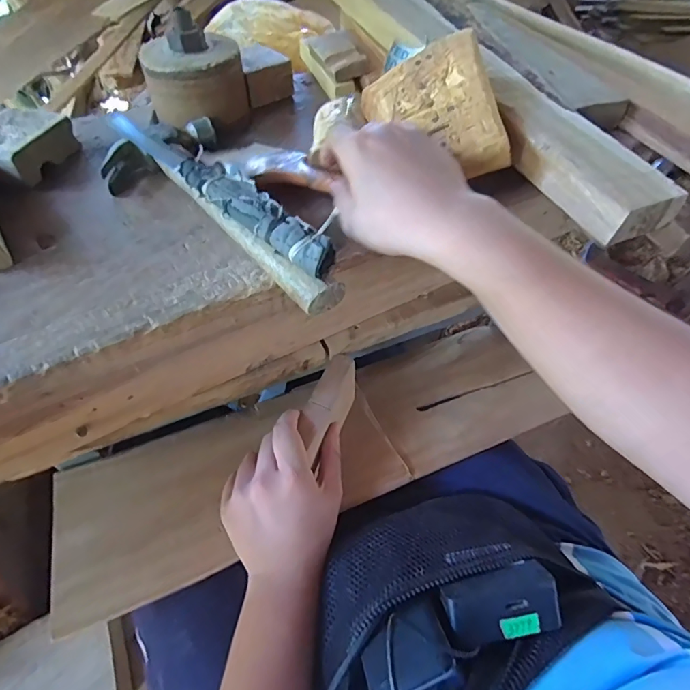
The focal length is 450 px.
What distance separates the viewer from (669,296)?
1.069 m

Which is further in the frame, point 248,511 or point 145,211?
point 145,211

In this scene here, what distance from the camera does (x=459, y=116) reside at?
0.379m

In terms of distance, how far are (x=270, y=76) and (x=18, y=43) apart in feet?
6.292

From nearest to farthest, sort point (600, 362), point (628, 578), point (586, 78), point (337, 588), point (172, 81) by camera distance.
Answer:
1. point (600, 362)
2. point (337, 588)
3. point (628, 578)
4. point (172, 81)
5. point (586, 78)

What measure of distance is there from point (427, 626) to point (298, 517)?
0.117m

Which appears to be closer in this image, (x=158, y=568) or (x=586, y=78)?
(x=158, y=568)

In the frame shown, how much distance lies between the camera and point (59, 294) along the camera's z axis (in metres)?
0.343

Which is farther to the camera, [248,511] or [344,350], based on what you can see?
[344,350]

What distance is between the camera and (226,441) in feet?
1.500

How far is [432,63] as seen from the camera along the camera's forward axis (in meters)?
0.406

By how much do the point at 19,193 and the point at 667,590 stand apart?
123.9 centimetres

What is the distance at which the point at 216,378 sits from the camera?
40.2 cm

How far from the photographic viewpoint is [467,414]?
19.34 inches

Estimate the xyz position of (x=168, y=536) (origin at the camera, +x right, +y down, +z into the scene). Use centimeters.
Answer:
(-15.0, 16.3, 38.2)

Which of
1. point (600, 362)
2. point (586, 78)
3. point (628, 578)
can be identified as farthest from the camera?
point (586, 78)

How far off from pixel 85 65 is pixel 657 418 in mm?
2648

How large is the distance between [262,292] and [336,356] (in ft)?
0.392

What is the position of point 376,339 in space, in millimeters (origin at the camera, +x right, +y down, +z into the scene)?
(31, -6, 453)

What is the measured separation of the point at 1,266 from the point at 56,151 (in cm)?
15.5

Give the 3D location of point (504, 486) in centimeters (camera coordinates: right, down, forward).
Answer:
(15.0, 13.4, 42.4)

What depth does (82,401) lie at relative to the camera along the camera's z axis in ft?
1.130

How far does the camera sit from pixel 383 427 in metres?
0.471
